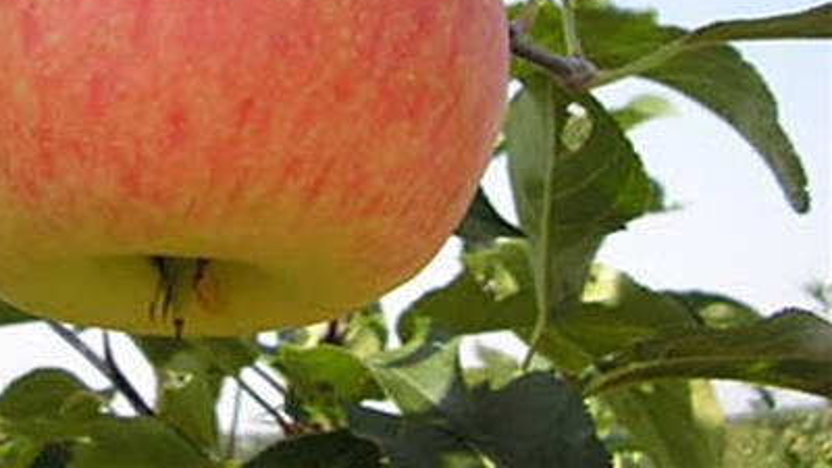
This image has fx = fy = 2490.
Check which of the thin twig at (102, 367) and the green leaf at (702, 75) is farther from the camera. thin twig
